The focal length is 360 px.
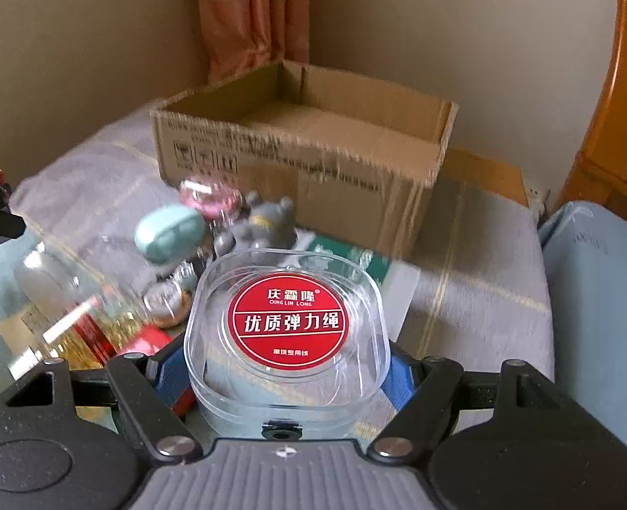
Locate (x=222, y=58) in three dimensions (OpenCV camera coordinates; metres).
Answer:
(-0.205, -0.456, 0.750)

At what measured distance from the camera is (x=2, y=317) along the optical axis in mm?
208

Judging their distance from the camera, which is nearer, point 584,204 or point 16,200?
point 16,200

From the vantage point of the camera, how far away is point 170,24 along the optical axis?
649 millimetres

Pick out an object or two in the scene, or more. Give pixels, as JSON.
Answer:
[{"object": "clear plastic case", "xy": [286, 335]}]

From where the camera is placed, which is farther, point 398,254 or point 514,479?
point 398,254

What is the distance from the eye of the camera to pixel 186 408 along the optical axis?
7.33 inches

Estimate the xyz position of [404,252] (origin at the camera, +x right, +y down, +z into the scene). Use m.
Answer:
(0.071, -0.002, 0.283)

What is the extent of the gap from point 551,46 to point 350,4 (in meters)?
0.528

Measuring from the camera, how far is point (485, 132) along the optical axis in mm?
860

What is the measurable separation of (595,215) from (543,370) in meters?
0.559

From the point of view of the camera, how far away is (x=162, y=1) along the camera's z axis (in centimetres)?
59.6

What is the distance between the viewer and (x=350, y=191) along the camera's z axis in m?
0.269

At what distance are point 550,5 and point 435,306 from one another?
0.826 metres

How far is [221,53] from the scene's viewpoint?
74.1 centimetres

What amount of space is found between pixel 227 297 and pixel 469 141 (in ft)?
3.119

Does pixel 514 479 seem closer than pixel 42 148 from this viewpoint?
Yes

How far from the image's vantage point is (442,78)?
2.733 ft
